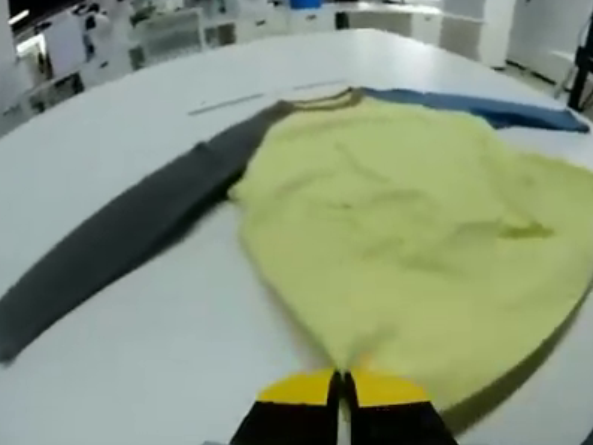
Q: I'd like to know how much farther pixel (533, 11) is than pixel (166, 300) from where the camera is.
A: 273 centimeters
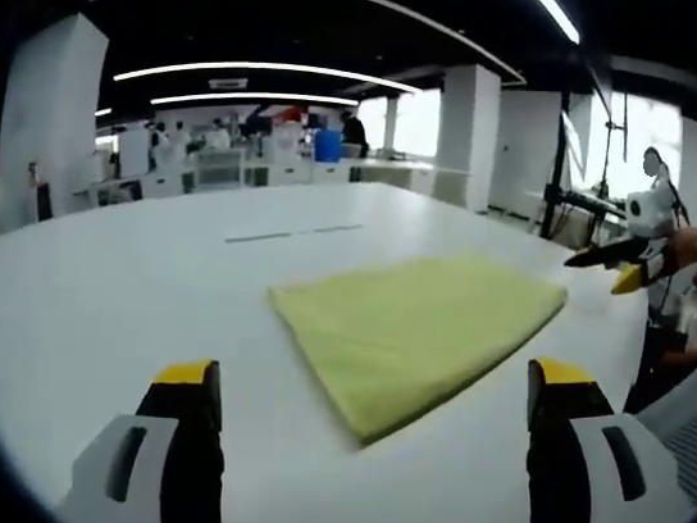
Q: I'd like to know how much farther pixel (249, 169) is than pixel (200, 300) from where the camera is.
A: 196 centimeters
